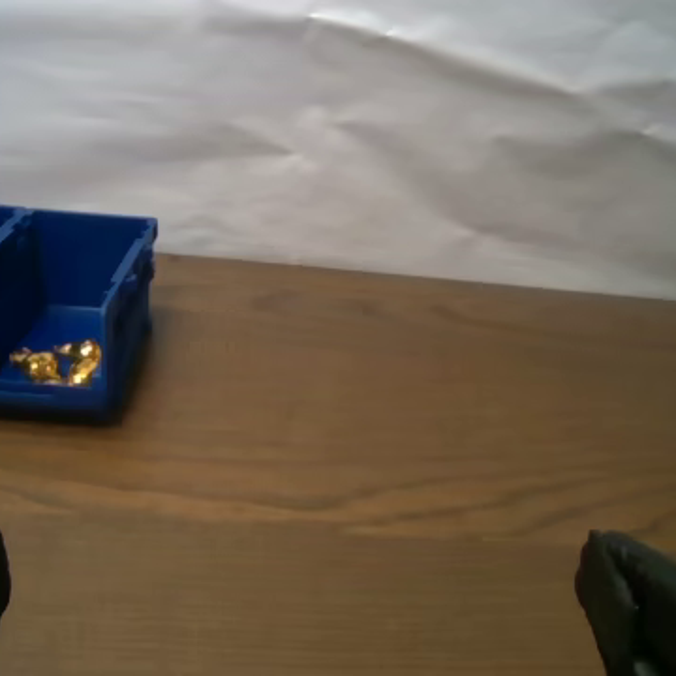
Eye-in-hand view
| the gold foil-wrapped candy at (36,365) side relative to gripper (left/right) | Left |
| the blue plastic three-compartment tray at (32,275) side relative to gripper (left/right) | Left |
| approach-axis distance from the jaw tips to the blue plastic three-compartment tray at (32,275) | 35 cm |
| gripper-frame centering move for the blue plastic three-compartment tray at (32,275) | Left 20 cm, down 10 cm |
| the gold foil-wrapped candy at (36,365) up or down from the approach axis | Down |
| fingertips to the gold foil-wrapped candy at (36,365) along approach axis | 27 cm |
